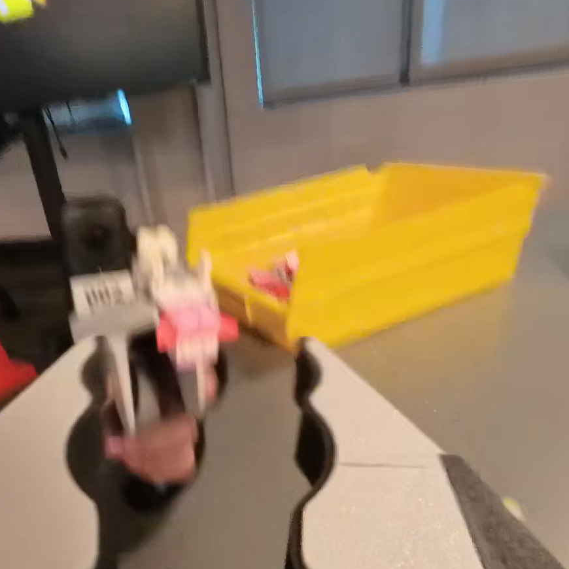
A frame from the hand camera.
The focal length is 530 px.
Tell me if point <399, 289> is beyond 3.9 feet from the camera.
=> No
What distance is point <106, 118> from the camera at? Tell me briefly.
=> 10.3 feet from the camera.
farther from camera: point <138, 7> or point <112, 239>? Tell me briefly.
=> point <138, 7>
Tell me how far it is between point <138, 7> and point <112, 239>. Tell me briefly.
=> Around 4.6 feet.
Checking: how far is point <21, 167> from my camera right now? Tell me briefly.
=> About 10.6 feet from the camera.
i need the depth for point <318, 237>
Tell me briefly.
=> About 2.3 feet.
